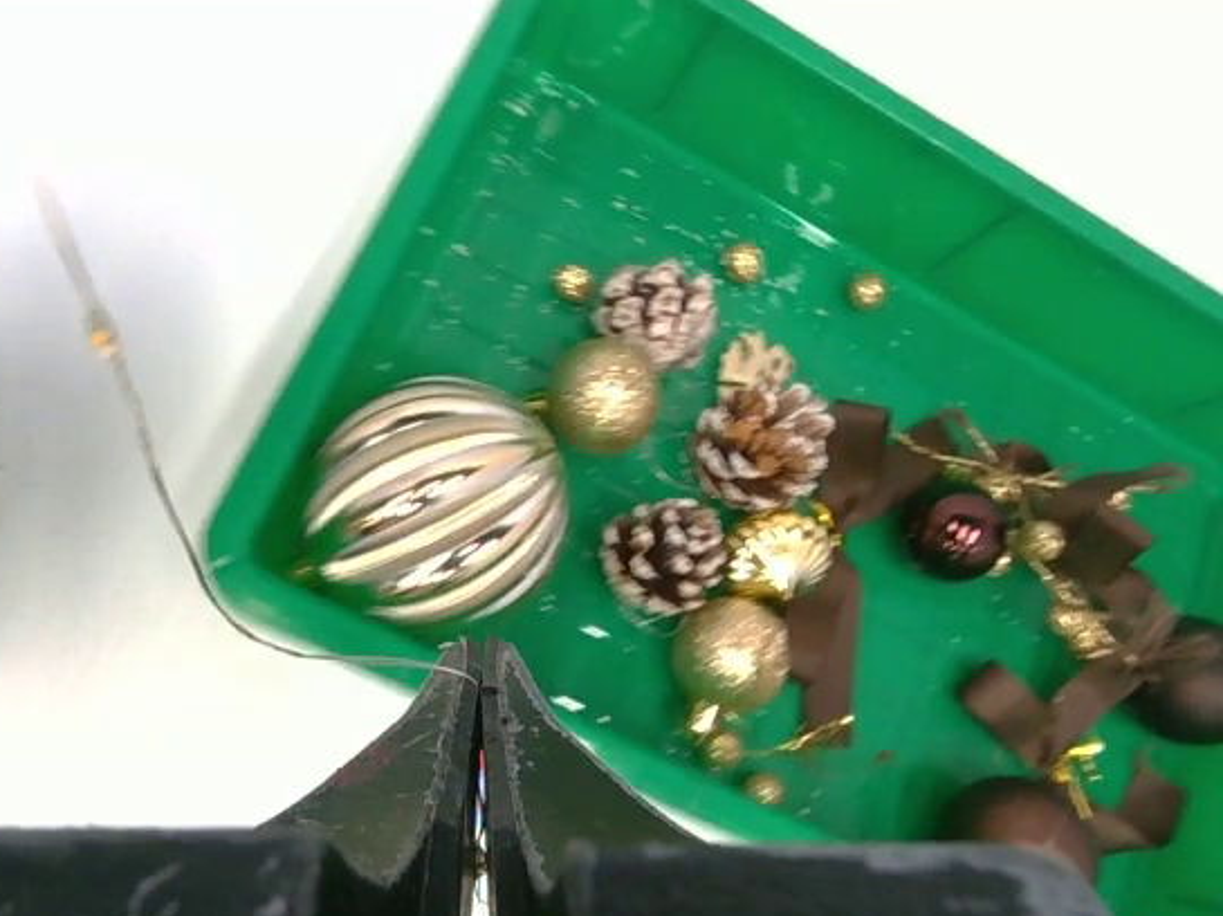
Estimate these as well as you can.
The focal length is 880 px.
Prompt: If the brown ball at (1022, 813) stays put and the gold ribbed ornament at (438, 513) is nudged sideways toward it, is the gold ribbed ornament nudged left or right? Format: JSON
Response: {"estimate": "right"}

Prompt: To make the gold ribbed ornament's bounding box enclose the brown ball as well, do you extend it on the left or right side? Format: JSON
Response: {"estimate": "right"}

